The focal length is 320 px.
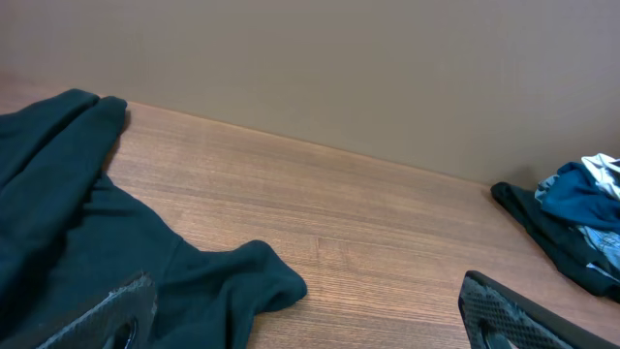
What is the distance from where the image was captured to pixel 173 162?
1.420 feet

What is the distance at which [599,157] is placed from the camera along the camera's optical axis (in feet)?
1.93

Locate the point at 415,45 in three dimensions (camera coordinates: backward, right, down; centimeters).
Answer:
(-53.4, 17.7, -22.3)

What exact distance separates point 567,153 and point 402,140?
360 millimetres

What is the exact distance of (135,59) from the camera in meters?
0.54

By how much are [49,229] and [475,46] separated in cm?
63.2

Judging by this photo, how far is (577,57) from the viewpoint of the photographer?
54.8cm

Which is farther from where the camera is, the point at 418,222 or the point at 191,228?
the point at 418,222

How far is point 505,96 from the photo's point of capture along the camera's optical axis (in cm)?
58.6

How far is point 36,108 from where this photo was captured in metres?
0.41

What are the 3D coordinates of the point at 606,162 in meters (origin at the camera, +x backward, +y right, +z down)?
(-0.572, 0.543, -0.024)

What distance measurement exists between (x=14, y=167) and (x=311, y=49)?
42.6 centimetres

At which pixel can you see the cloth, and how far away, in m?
(267, 279), 0.290 m

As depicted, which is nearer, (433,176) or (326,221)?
(326,221)

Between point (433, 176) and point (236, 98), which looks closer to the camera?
point (236, 98)

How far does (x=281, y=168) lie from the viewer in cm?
50.4

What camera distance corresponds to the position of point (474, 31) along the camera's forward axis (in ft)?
1.71

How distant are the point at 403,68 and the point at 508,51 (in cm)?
18.1
